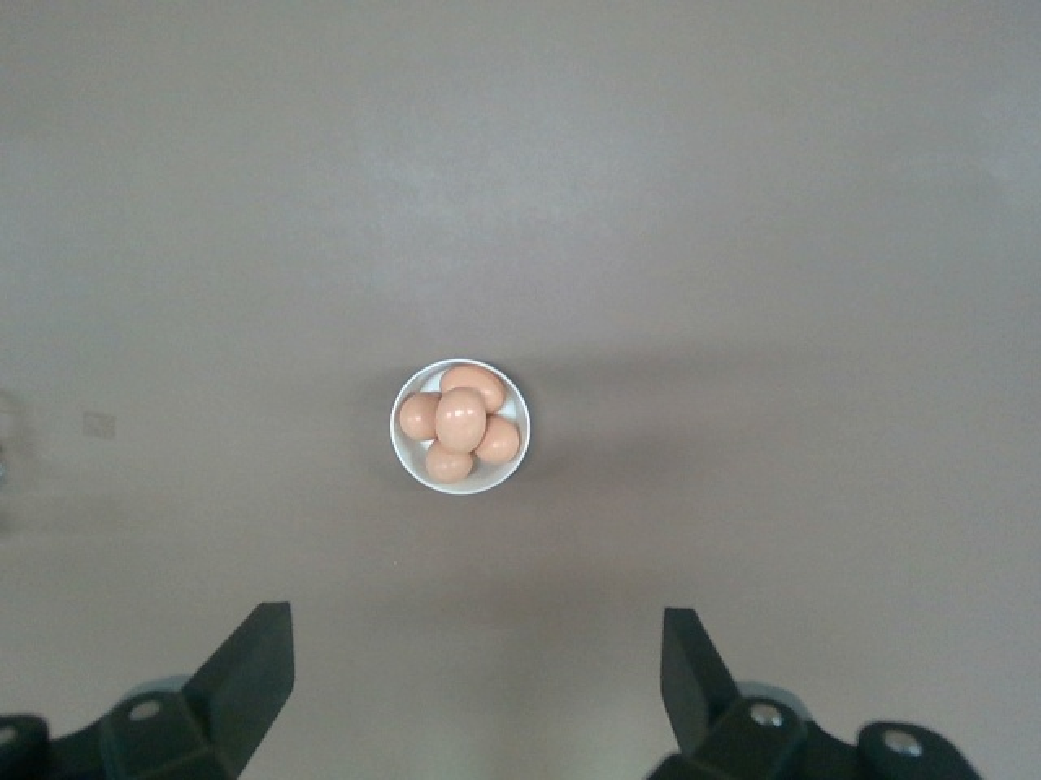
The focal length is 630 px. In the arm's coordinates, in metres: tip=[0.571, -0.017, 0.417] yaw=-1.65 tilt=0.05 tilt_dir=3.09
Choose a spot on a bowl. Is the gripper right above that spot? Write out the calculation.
Bowl: at (485, 475)
Going straight down, the gripper lands at: (506, 385)
Error right in the picture ≈ -0.021 m
Error up in the picture ≈ -0.079 m
Picture right, in the arm's axes = (cos(yaw), sin(yaw)) = (cos(-1.65), sin(-1.65)) = (-0.079, -0.997)
Picture up, in the arm's axes = (-sin(yaw), cos(yaw)) = (0.997, -0.079)
Move = error right · picture right + error up · picture up = -0.021 · (-0.079, -0.997) + (-0.079) · (0.997, -0.079) = (-0.077, 0.027) m
Goal = tip + move = (0.571, -0.017) + (-0.077, 0.027) = (0.494, 0.010) m
Distance to move = √((-0.077)² + 0.027²) = 0.082 m
Lined up (within 0.02 m)? 0.082 ≥ 0.02, so no
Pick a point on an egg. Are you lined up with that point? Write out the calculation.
Egg: at (464, 374)
Going straight down, the gripper lands at: (506, 385)
Error right in the picture ≈ -0.036 m
Error up in the picture ≈ 0.011 m
Picture right, in the arm's axes = (cos(yaw), sin(yaw)) = (cos(-1.65), sin(-1.65)) = (-0.079, -0.997)
Picture up, in the arm's axes = (-sin(yaw), cos(yaw)) = (0.997, -0.079)
Move = error right · picture right + error up · picture up = -0.036 · (-0.079, -0.997) + 0.011 · (0.997, -0.079) = (0.014, 0.035) m
Goal = tip + move = (0.571, -0.017) + (0.014, 0.035) = (0.585, 0.018) m
Distance to move = √(0.014² + 0.035²) = 0.038 m
Lined up (within 0.02 m)? 0.038 ≥ 0.02, so no
